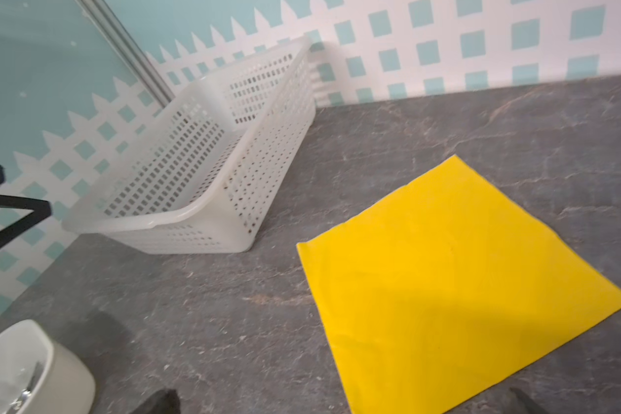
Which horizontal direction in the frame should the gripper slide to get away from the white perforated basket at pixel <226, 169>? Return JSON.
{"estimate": "right"}
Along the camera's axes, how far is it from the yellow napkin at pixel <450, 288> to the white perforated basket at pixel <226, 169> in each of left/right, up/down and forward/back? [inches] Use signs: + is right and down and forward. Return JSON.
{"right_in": -8.1, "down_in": -4.0, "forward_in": 2.6}
